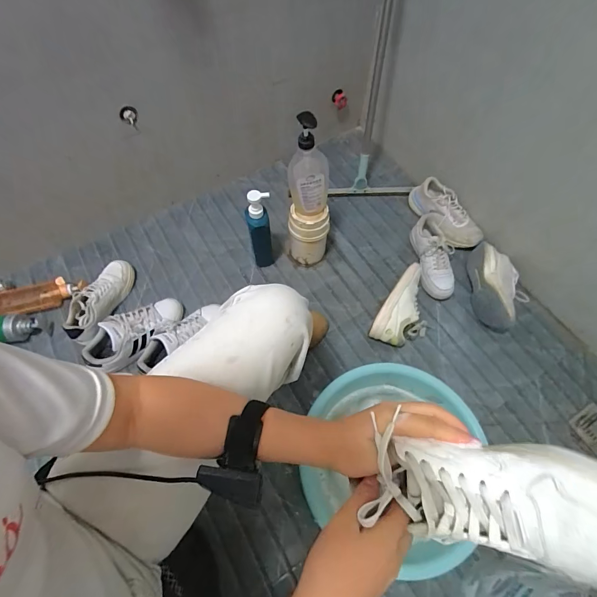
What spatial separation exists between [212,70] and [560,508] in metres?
1.042

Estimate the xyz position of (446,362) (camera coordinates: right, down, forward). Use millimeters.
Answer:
(367, 160, 810)

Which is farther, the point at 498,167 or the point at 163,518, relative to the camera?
the point at 498,167

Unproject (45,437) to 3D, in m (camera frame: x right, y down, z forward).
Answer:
(-0.198, 0.109, 0.255)

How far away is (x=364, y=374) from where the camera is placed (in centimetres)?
68.3

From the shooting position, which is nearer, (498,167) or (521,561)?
(521,561)

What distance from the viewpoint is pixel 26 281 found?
3.030ft

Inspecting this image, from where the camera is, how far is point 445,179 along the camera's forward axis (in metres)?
0.936

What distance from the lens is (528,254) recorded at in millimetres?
878

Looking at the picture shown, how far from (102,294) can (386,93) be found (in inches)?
36.21

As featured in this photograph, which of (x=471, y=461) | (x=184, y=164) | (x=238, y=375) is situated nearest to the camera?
(x=471, y=461)

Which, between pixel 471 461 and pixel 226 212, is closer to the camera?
pixel 471 461

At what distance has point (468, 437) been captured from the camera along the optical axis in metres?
0.287

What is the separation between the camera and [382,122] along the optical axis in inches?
38.52

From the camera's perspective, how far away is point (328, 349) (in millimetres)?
835

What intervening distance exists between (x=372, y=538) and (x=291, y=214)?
67.7 centimetres

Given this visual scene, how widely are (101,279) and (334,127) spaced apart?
880 millimetres

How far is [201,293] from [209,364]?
53.4 centimetres

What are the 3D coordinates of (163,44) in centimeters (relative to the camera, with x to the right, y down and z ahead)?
(-27.3, -51.1, 65.6)

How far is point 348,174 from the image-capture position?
1.060m

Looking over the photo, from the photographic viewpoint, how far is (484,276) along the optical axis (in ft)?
2.729

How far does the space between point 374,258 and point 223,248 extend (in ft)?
1.438

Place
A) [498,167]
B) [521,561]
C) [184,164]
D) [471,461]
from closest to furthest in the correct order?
[471,461] < [521,561] < [498,167] < [184,164]
